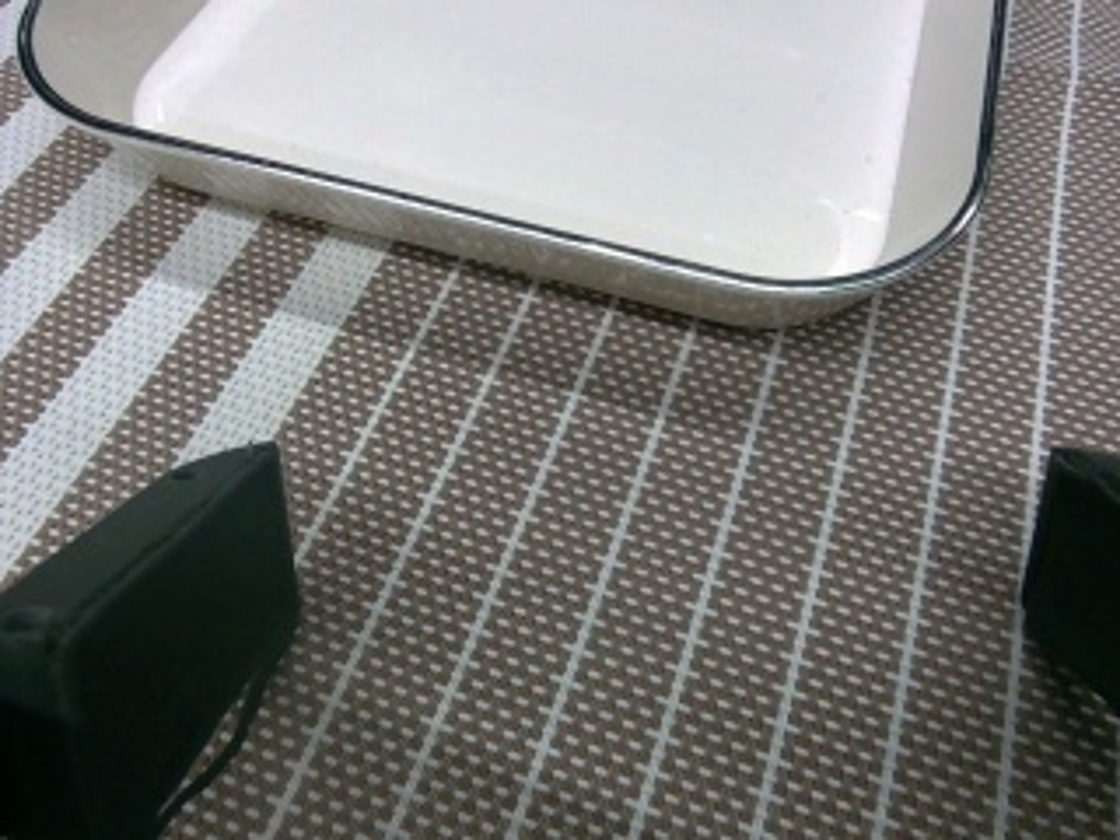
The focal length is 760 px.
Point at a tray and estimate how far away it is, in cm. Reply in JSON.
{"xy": [712, 159], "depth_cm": 12.9}
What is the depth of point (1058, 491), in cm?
7.7
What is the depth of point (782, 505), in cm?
10.2
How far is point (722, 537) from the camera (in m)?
0.100
